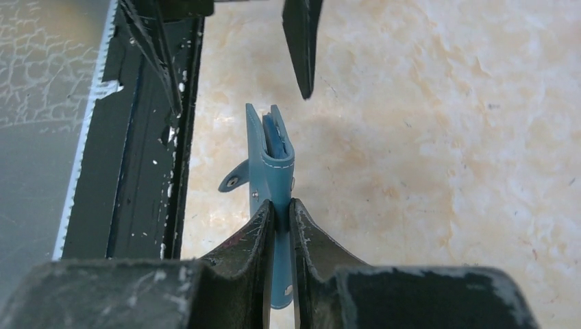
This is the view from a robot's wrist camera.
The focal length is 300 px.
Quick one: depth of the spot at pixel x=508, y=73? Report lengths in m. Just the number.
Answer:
0.290
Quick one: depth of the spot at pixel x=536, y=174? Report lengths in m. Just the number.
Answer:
0.261
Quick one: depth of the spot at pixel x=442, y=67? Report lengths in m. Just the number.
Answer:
0.304
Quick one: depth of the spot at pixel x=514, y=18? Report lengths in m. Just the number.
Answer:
0.305
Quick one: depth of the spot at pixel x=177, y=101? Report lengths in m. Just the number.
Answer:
0.178
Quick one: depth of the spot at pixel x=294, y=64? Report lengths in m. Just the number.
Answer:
0.212
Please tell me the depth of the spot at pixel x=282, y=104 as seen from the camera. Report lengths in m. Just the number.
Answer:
0.324
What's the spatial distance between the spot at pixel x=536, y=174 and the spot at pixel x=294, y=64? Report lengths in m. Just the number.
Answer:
0.235
